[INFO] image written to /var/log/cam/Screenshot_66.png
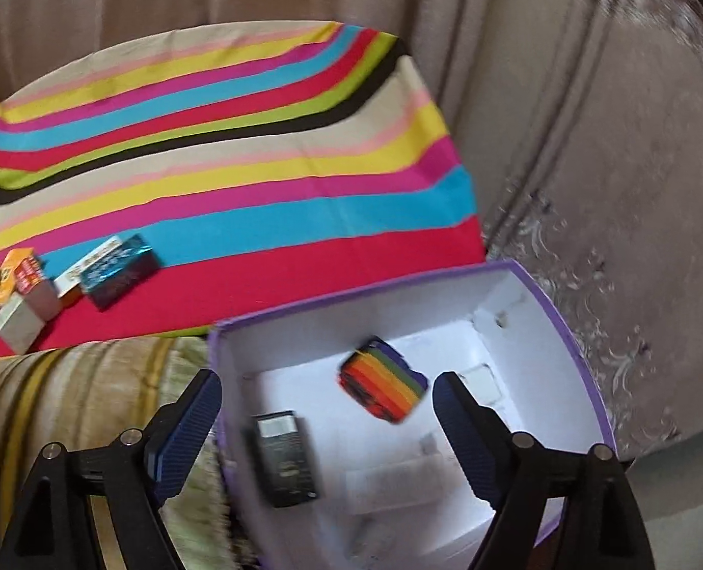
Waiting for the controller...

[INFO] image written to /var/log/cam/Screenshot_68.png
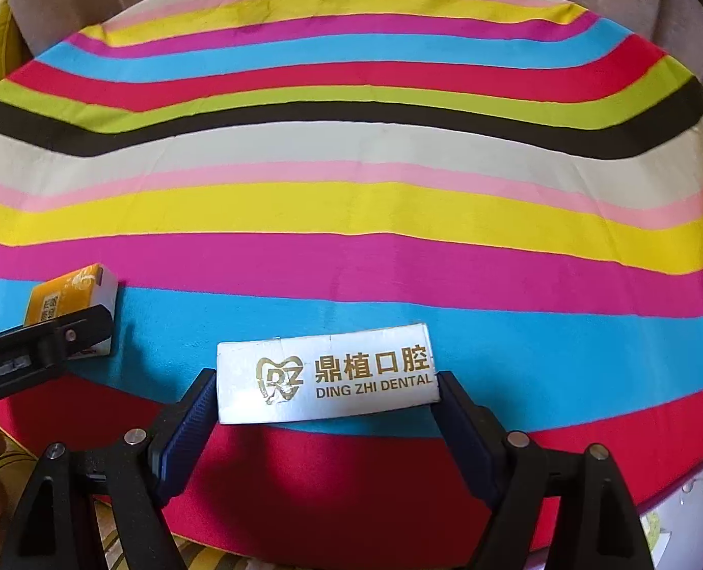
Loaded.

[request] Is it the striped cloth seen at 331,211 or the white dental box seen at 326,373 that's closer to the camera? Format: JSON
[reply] {"answer": "white dental box"}
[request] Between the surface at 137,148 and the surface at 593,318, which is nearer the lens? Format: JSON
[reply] {"answer": "surface at 593,318"}
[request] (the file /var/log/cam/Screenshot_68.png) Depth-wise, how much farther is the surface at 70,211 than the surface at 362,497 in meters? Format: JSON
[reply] {"answer_m": 0.092}
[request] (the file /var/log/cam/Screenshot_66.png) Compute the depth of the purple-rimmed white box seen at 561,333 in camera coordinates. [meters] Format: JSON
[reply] {"answer_m": 0.263}
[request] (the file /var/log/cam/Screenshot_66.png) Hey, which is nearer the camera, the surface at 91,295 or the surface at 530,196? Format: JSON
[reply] {"answer": "surface at 91,295"}
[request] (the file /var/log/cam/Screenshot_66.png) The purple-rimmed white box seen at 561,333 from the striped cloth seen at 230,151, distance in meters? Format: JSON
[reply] {"answer_m": 0.448}
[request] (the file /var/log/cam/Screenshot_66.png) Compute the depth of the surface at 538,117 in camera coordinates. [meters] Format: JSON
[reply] {"answer_m": 0.688}
